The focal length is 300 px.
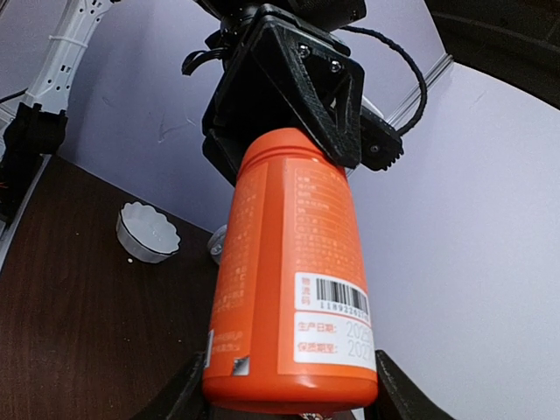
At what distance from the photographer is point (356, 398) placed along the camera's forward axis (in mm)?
62

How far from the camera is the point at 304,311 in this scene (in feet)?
0.232

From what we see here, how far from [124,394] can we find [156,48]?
627 millimetres

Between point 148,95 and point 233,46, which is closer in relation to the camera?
point 233,46

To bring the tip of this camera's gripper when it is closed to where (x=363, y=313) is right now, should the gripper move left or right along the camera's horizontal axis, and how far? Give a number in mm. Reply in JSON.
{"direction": "right", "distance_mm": 21}

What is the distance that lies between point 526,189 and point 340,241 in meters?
0.748

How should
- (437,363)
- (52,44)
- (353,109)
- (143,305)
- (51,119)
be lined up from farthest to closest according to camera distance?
(437,363) → (143,305) → (51,119) → (52,44) → (353,109)

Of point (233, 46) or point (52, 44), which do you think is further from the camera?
point (52, 44)

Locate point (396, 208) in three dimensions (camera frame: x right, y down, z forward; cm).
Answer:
(31.3, 0.3, 78.7)

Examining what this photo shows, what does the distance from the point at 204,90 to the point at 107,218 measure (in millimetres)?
354

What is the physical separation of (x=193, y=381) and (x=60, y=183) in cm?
56.6

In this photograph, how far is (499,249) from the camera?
563 mm

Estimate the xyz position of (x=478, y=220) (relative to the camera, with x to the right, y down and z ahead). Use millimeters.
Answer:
(476, 32, 623)

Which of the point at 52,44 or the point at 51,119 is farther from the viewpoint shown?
the point at 51,119

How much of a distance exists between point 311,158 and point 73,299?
0.394 m

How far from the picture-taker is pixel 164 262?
553 mm

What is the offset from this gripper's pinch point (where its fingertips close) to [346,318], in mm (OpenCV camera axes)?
(15, -25, -19)

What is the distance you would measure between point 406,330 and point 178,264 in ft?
1.780

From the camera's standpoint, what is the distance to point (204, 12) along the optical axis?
52.4 cm

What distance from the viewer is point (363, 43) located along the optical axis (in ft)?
2.325

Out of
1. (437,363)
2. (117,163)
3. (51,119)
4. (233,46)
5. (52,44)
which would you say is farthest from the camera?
(117,163)

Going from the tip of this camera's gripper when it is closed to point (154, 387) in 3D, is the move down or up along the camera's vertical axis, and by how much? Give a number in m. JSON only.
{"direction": "down", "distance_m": 0.184}

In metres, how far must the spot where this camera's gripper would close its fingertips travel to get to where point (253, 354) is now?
0.035

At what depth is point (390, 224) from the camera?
781 millimetres

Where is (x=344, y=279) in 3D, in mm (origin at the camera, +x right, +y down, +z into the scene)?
(17, 20, 81)

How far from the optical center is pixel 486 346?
0.494 meters

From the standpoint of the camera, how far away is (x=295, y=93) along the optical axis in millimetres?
122
